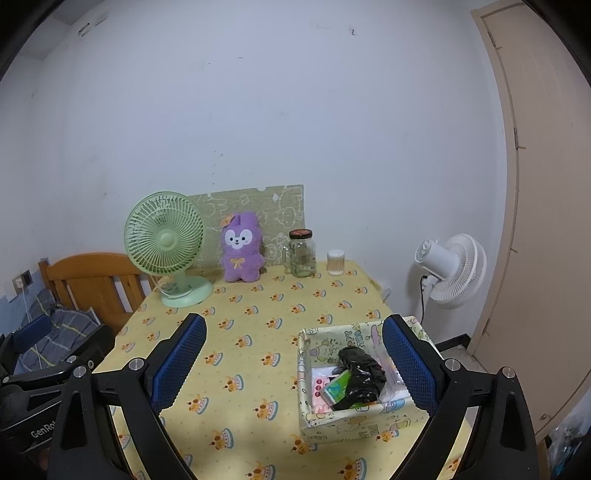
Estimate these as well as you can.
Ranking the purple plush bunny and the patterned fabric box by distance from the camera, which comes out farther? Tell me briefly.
The purple plush bunny is farther.
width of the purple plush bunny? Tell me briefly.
It measures about 0.128 m.
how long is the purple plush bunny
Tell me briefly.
My estimate is 0.221 m.
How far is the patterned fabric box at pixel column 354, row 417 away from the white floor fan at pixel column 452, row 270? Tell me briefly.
roughly 0.690 m
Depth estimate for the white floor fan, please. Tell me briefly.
Depth: 0.659 m.
